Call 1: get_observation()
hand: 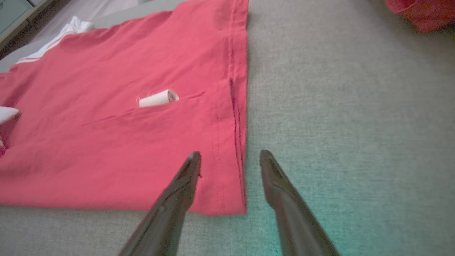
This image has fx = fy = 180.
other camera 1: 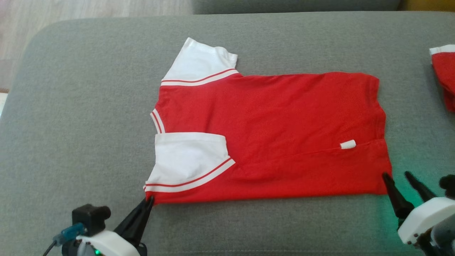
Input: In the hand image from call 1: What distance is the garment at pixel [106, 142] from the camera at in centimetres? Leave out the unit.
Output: 15.0
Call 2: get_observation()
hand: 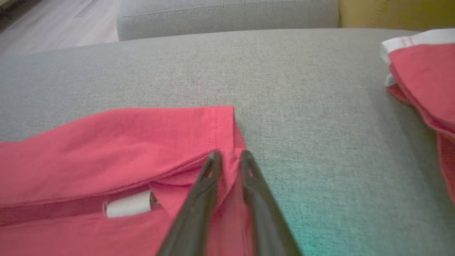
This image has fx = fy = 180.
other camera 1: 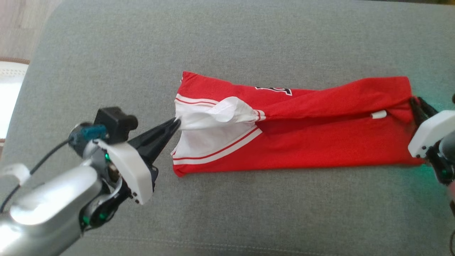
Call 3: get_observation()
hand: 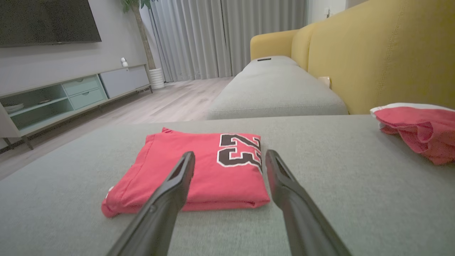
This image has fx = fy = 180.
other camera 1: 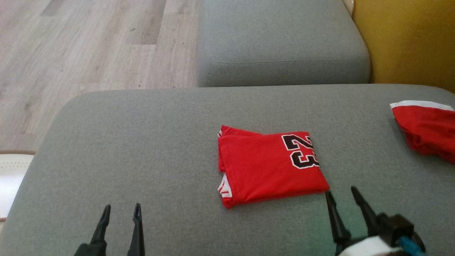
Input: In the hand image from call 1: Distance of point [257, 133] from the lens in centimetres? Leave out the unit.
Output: 13.0
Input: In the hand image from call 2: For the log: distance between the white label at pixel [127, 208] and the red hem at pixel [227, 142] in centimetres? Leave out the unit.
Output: 7.2
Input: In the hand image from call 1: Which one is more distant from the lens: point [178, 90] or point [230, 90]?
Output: point [178, 90]
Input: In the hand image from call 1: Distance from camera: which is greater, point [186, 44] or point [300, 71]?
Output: point [186, 44]
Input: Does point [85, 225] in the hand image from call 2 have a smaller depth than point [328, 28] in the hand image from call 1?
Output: yep
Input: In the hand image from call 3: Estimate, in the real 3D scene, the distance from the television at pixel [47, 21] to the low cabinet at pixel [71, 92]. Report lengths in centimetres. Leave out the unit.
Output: 85.7
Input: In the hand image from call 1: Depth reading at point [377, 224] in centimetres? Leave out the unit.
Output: 9.5
